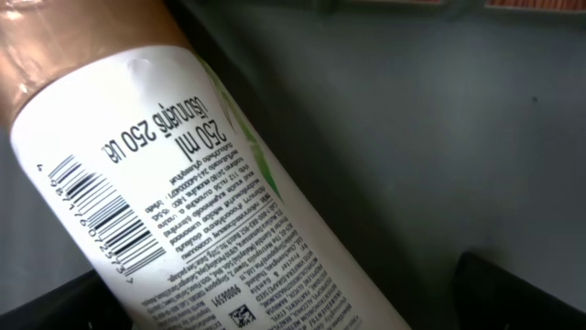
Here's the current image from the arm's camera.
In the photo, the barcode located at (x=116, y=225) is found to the left of the gripper.
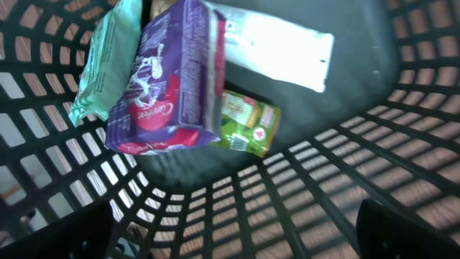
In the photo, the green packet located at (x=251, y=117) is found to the right of the gripper.
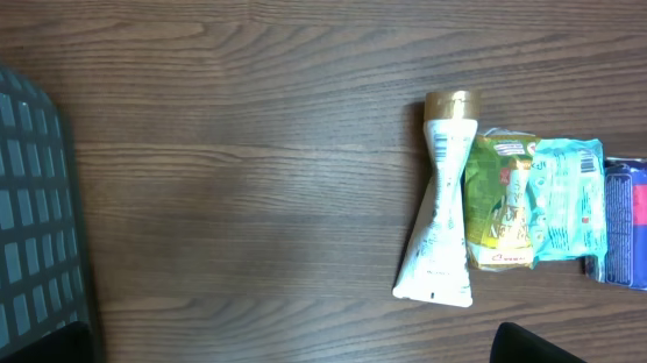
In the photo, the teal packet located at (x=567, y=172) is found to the right of the gripper.
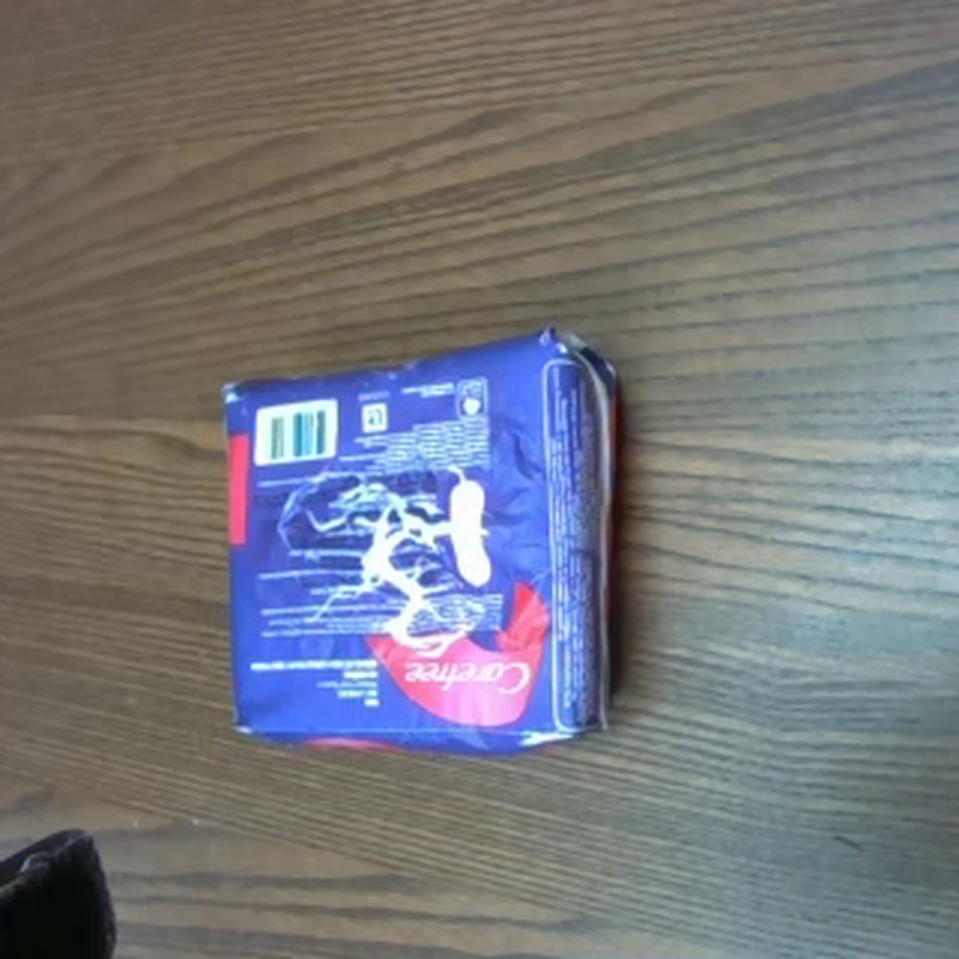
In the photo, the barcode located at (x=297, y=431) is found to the left of the gripper.
